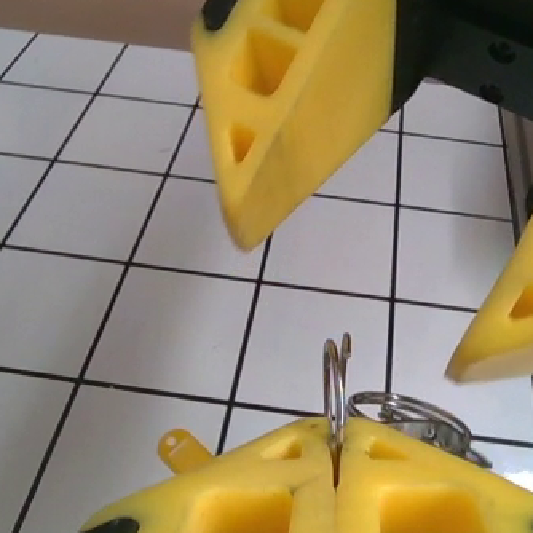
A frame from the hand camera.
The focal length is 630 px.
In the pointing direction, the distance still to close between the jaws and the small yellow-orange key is 21.2 centimeters.
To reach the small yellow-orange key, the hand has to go left.
